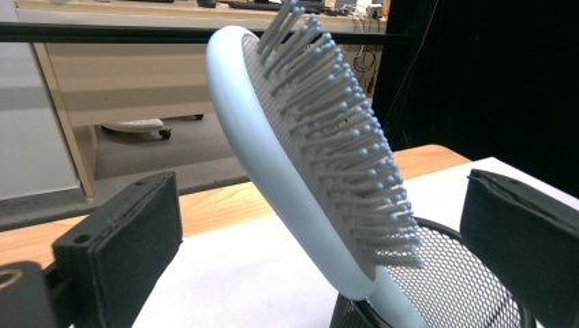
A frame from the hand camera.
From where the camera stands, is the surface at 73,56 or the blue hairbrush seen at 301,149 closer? The blue hairbrush seen at 301,149 is closest.
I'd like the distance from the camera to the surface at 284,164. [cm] 8.0 cm, roughly.
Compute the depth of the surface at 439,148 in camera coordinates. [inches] Approximately 21.7 in.
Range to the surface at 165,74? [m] Around 1.166 m.
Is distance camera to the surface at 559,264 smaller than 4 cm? no
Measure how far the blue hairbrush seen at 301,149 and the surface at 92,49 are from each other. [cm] It's about 121.6 cm.
